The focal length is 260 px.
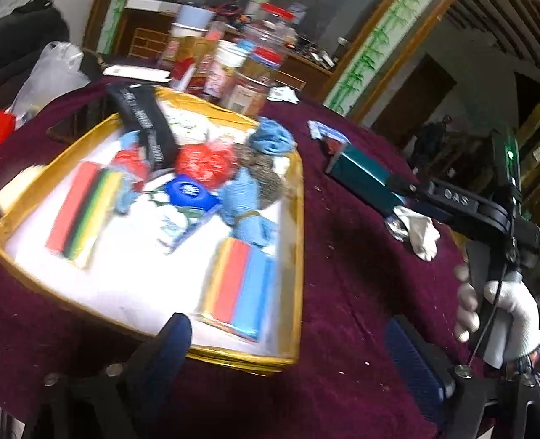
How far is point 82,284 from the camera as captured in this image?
0.15m

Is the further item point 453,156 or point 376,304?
point 453,156

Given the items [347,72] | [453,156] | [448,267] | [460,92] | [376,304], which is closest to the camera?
[376,304]

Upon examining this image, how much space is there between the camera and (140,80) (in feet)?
1.28

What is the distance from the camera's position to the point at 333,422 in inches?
5.96

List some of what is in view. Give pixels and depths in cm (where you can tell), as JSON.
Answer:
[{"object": "black strap", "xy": [144, 121], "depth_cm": 23.4}, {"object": "gold-rimmed tray", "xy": [298, 222], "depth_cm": 23.9}, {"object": "red mesh ball", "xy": [205, 161]}]

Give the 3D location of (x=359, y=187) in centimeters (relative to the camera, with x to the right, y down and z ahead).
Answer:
(15.2, -5.6, 42.4)

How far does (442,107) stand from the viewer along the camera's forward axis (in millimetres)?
3865

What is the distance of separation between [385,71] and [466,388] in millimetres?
1550

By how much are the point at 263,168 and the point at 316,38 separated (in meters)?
1.32

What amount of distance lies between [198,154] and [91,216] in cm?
12.9

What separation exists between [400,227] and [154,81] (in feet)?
1.70

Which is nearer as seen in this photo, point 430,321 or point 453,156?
point 430,321

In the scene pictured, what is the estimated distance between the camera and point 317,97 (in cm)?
127.0

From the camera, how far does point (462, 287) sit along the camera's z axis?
187 millimetres

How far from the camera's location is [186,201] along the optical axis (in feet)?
0.71

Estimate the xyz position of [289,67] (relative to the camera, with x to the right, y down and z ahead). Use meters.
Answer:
(0.084, -0.767, 1.144)

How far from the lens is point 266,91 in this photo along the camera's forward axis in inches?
16.37
